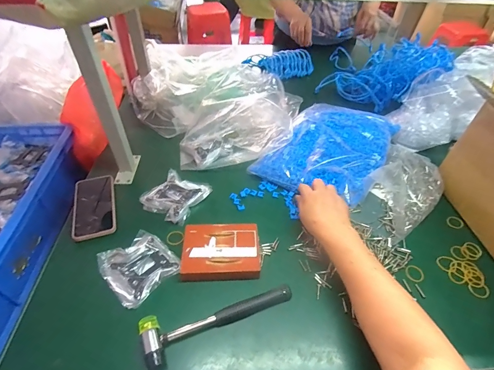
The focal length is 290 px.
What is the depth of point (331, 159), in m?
0.669
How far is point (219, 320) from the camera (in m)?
0.448
